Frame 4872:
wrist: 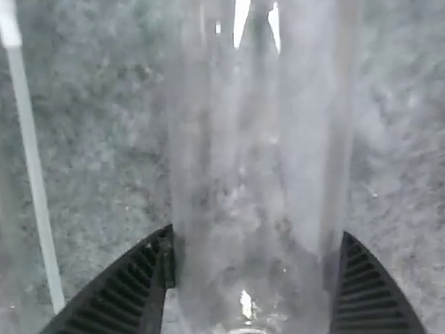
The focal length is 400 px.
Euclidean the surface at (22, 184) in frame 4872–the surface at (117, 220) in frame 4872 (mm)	31
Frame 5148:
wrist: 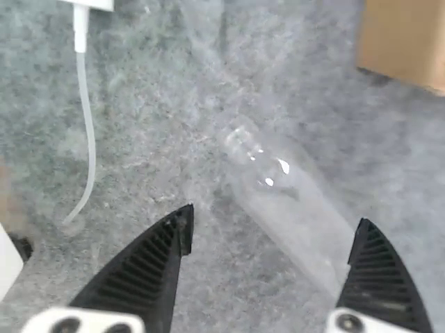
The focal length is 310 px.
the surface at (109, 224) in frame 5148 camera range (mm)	173
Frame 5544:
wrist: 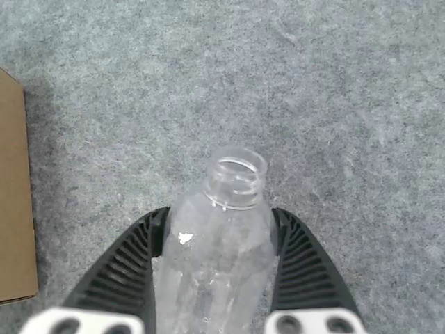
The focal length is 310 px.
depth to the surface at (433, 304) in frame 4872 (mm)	133
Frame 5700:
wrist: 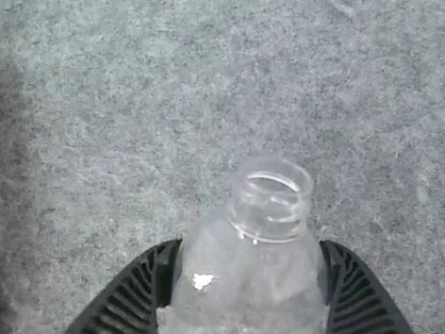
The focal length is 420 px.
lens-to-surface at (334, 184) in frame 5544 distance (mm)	211
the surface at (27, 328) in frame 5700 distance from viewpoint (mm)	210
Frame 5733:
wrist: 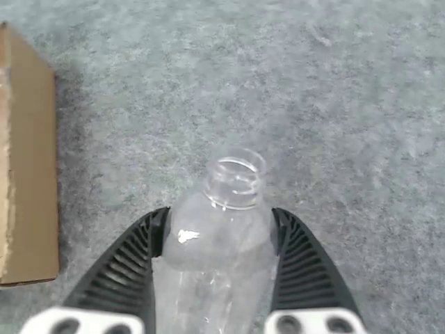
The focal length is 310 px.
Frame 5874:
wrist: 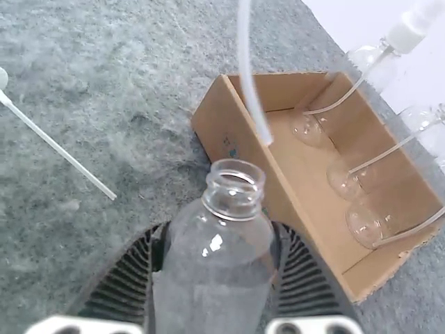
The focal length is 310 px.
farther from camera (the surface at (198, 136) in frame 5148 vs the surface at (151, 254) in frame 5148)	surface at (198, 136) in frame 5148
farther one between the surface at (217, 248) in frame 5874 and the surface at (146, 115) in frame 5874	surface at (146, 115) in frame 5874
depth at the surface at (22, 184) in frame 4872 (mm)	124
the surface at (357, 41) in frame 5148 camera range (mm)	154
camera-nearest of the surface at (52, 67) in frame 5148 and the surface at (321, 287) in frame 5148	surface at (52, 67) in frame 5148
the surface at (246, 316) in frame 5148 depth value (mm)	214
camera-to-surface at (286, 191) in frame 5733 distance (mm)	212
